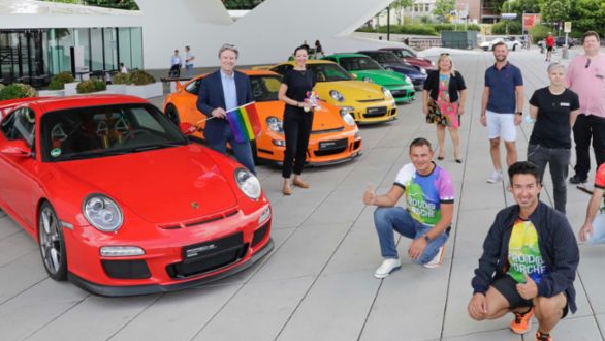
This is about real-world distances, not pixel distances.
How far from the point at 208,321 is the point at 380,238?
1.54 meters

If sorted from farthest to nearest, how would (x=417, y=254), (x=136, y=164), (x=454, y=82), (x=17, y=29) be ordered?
(x=17, y=29)
(x=454, y=82)
(x=136, y=164)
(x=417, y=254)

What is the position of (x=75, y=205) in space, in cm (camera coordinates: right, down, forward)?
(-170, 26, 492)

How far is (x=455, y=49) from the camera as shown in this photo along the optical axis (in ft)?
190

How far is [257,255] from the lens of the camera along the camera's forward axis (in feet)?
17.6

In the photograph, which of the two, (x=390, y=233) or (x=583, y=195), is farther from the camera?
(x=583, y=195)

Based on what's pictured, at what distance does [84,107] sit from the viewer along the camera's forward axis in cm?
619

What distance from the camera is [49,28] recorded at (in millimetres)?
25893

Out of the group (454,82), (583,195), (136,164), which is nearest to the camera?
(136,164)

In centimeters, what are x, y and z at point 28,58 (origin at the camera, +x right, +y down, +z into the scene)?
(-1053, -430, 2521)

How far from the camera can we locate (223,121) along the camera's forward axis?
715cm

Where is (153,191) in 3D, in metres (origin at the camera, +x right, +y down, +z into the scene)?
(-1.17, 0.17, 5.15)

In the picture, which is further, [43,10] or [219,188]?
[43,10]

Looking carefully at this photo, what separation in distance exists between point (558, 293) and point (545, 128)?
3186 mm

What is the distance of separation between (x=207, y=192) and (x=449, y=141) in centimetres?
721

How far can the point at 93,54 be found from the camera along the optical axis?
29103 mm

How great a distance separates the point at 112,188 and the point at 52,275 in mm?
918

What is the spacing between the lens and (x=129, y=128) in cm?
626

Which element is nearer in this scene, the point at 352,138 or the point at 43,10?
the point at 352,138

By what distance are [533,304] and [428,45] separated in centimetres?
6036

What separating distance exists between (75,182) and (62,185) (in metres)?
0.10

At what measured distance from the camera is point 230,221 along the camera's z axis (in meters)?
5.04

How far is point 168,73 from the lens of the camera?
28038 mm
